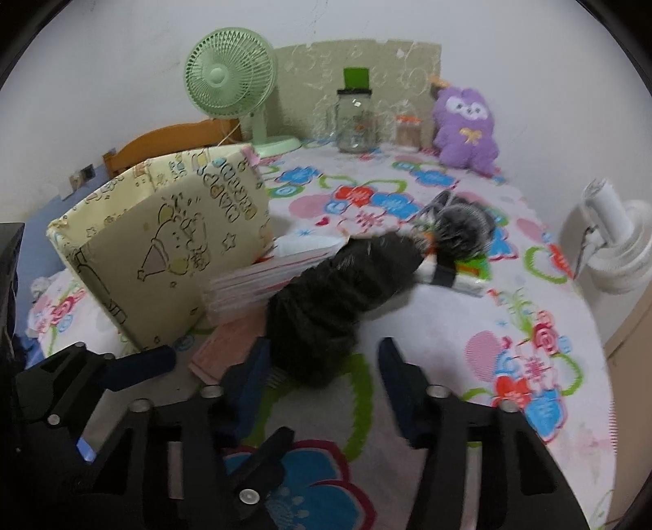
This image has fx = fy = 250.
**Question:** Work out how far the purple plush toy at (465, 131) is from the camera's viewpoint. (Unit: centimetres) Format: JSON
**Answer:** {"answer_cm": 35.9}

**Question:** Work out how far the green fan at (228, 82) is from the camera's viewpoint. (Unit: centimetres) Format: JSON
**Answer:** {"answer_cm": 34.4}

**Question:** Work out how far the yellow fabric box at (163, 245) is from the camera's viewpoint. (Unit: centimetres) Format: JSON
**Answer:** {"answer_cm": 12.2}

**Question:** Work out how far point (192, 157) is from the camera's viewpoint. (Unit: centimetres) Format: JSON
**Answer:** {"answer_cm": 20.0}

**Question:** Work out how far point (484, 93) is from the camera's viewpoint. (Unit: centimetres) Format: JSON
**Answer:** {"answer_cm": 36.7}

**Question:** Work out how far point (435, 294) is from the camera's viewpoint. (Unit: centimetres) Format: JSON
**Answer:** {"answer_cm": 17.4}

